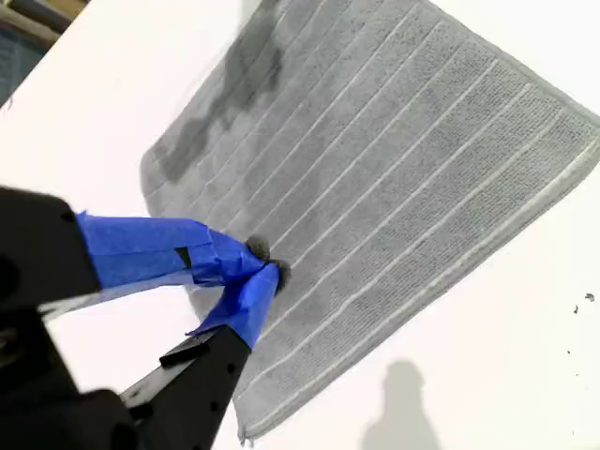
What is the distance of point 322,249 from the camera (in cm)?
28.9

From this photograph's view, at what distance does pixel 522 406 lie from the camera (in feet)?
0.683

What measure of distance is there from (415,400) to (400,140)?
6.14 inches

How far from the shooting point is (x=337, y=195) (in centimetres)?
29.0

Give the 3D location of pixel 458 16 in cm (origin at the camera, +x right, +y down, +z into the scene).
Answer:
(9.3, -12.5, 25.6)

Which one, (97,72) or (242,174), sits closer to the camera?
(242,174)

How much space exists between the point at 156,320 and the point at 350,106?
228 mm

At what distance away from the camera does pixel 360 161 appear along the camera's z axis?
286mm

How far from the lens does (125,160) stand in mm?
445

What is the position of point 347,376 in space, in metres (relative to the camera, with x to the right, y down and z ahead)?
(0.027, 0.095, 0.264)

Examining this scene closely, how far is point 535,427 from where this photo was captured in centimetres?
20.3

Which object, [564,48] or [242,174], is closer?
[564,48]

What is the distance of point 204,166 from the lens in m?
0.372

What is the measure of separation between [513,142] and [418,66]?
79 mm

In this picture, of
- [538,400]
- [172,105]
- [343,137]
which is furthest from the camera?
[172,105]

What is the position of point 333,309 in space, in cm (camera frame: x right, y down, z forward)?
(1.9, 5.6, 27.5)

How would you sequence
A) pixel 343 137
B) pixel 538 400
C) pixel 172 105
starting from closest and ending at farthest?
pixel 538 400 → pixel 343 137 → pixel 172 105

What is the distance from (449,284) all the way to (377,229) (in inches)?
2.21

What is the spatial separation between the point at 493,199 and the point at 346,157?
0.101 m

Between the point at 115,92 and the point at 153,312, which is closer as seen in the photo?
the point at 153,312

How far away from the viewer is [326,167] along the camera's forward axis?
0.300m

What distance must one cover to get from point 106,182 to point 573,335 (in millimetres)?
438

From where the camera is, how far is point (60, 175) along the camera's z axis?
51.9 centimetres
